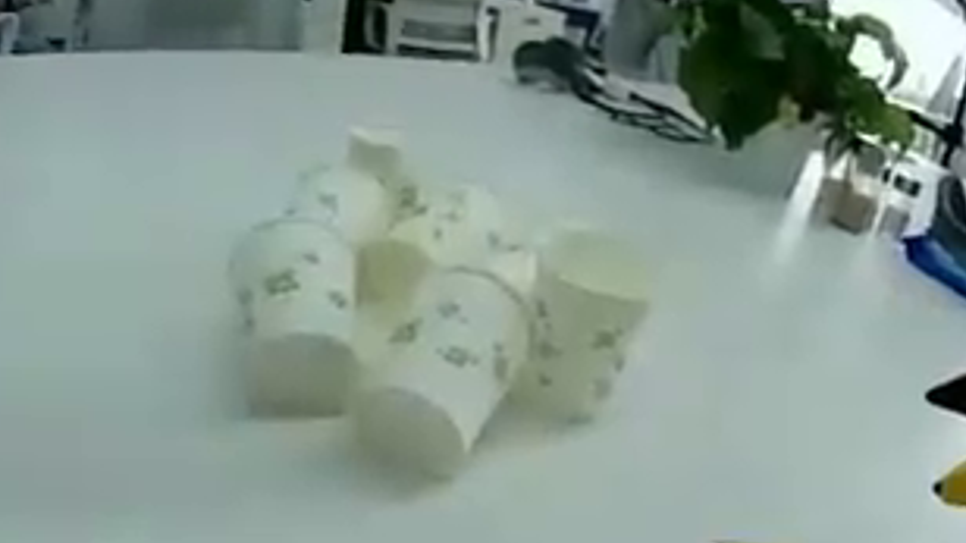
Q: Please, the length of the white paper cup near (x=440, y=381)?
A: Estimated 4.0 inches.
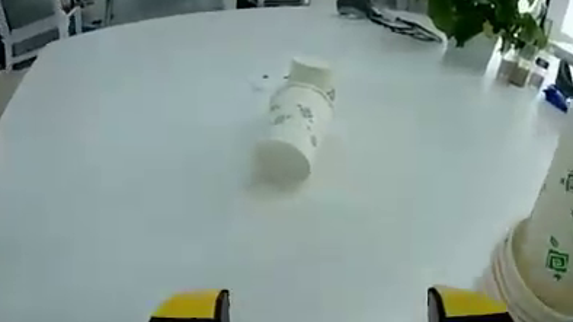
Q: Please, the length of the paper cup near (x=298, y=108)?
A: Estimated 4.1 inches.
